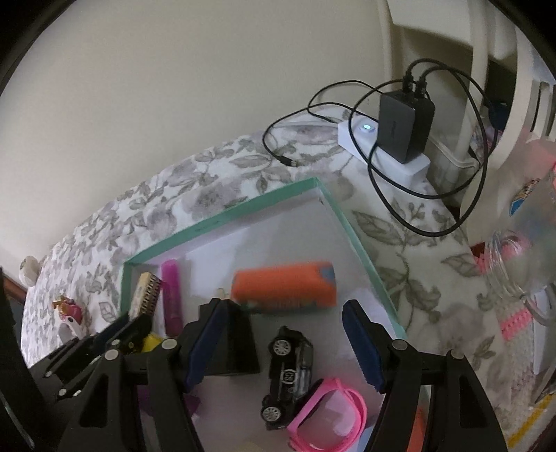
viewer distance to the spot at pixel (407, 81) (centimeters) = 12.0
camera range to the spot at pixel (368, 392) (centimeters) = 11.4
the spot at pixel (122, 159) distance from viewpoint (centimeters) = 31.1
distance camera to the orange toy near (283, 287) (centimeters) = 13.0
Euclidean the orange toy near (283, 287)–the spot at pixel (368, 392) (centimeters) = 9.8
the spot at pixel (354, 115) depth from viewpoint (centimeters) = 27.5
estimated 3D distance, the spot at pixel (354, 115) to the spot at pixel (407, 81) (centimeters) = 16.6
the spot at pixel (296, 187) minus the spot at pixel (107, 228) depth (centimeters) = -10.5
